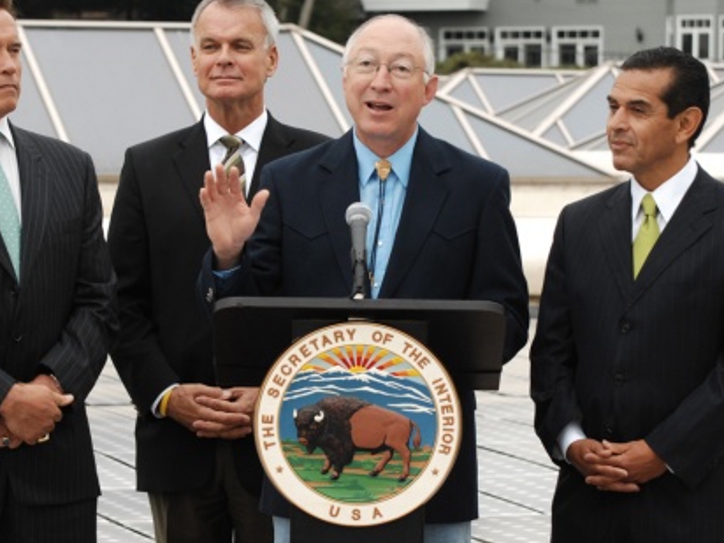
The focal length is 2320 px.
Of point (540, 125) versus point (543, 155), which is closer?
point (543, 155)

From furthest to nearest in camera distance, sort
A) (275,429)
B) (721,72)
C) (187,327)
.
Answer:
1. (721,72)
2. (187,327)
3. (275,429)

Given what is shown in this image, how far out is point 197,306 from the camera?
6.74 m

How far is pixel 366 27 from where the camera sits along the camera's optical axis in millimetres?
6033

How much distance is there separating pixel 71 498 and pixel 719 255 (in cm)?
186

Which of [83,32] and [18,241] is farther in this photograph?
[83,32]

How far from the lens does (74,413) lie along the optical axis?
6.33 metres

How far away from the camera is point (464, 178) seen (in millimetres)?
6143

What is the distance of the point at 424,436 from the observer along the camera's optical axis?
5.42 m

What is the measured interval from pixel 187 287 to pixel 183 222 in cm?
19

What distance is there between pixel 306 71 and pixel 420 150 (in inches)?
739

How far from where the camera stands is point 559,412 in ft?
20.3

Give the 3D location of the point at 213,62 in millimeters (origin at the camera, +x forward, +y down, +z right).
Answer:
(6716, -604, -429)

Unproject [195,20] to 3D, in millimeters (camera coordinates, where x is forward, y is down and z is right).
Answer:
(6738, -728, -481)

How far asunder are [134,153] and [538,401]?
1.50 m

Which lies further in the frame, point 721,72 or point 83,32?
point 721,72

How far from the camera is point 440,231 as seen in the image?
6.08 meters

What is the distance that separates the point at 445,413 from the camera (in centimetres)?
542

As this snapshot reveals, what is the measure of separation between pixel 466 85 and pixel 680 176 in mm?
35273

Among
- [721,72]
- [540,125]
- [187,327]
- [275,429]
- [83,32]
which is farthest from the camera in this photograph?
[721,72]

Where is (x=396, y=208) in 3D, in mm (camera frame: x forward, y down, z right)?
(6135, -167, 91)

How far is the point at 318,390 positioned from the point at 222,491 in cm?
138

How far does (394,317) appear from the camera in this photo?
5420mm
